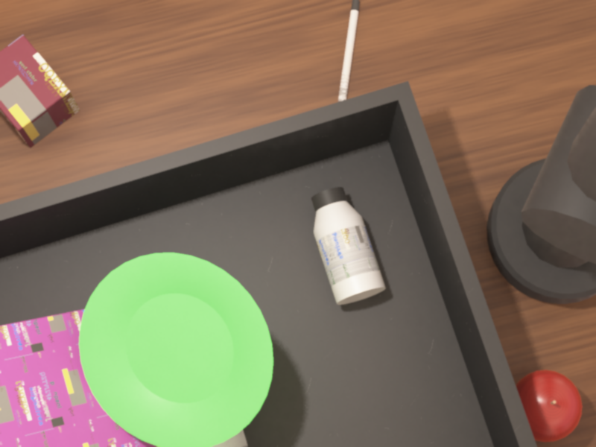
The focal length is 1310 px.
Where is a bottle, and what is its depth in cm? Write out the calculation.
Location: (345, 248)
Edges: (325, 190), (362, 298)
Span in the image = sqrt((362 - 325)^2 + (298 - 190)^2) = 114 px
True span ≈ 9.9 cm
Distance = focal length * true span / span in the image = 1310 * 9.9 / 114 = 113.8 cm
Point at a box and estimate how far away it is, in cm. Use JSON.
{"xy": [32, 92], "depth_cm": 113.8}
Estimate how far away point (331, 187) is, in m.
1.175
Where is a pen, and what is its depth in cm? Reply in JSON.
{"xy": [349, 51], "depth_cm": 119.9}
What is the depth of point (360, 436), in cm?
112.7
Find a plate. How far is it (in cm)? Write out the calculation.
Location: (176, 351)
Edges: (80, 349), (272, 349)
Span in the image = 272 - 80 = 192 px
True span ≈ 16.1 cm
Distance = focal length * true span / span in the image = 1310 * 16.1 / 192 = 109.8 cm
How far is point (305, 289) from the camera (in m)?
1.155
